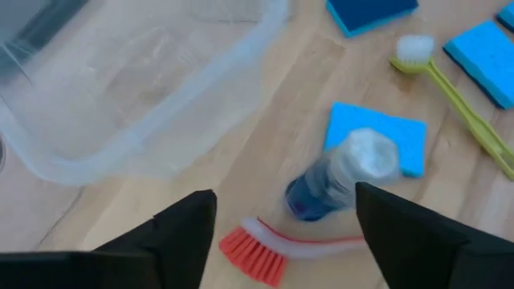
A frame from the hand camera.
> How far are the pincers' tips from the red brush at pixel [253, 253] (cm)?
15.6 cm
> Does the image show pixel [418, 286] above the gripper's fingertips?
No
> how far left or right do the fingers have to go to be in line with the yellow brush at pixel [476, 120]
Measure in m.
Right 0.231 m
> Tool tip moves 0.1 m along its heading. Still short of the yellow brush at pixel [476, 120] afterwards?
Yes
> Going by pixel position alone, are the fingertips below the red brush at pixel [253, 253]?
No
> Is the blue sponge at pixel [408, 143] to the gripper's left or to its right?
Right
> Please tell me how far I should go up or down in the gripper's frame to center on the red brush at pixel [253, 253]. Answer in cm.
Down 12.0 cm
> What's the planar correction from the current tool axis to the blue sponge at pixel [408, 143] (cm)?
Right 15.0 cm, down 3.5 cm
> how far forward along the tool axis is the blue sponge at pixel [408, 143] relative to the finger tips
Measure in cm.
16.7 cm
